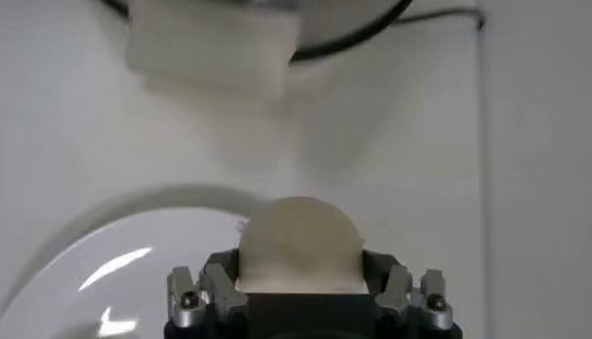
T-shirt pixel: no T-shirt in view
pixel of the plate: x=131, y=288
